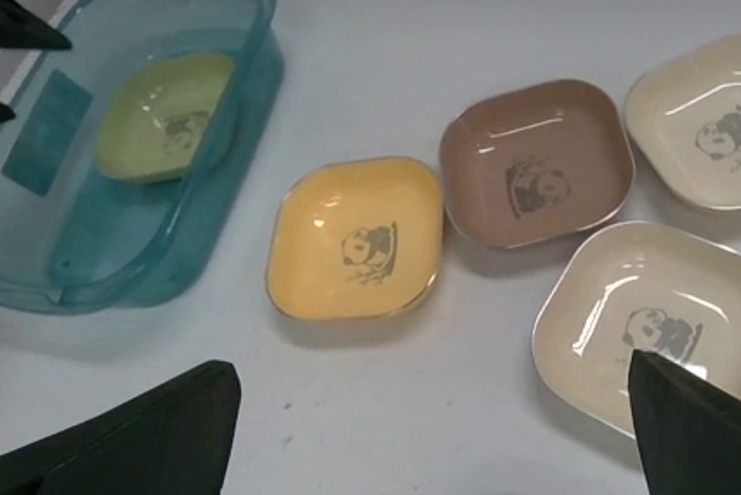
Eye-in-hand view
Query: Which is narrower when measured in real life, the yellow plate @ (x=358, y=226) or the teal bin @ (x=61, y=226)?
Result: The yellow plate
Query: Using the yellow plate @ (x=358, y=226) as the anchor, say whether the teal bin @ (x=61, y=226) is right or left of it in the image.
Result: Left
